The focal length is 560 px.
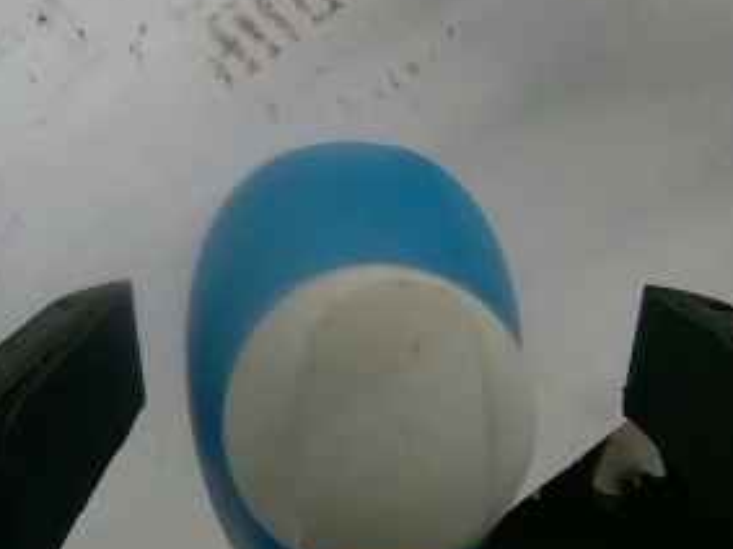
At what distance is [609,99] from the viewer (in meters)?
0.25

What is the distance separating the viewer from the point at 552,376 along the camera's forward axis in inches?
10.22

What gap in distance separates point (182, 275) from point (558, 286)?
16.6cm

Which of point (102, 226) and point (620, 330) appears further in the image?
point (620, 330)

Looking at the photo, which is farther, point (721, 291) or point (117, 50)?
point (721, 291)

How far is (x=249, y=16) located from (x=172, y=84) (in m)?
0.04

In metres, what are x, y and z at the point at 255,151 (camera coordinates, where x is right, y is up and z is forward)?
(-0.048, 0.053, 0.238)

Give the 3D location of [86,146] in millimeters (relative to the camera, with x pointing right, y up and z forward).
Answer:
(-119, 55, 230)

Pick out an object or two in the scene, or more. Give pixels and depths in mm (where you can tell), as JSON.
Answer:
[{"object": "white cap", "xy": [379, 425], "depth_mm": 50}, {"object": "bottle", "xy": [348, 218]}]

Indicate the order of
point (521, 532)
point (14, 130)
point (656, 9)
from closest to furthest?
point (14, 130)
point (656, 9)
point (521, 532)

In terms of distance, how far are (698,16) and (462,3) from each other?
4.13 inches

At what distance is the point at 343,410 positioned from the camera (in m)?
0.05

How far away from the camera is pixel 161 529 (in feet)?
0.80

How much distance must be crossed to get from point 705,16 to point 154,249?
0.26 m

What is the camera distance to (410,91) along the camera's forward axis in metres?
0.24

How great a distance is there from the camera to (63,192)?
230 mm

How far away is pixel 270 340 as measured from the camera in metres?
0.06

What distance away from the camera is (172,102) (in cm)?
23.3
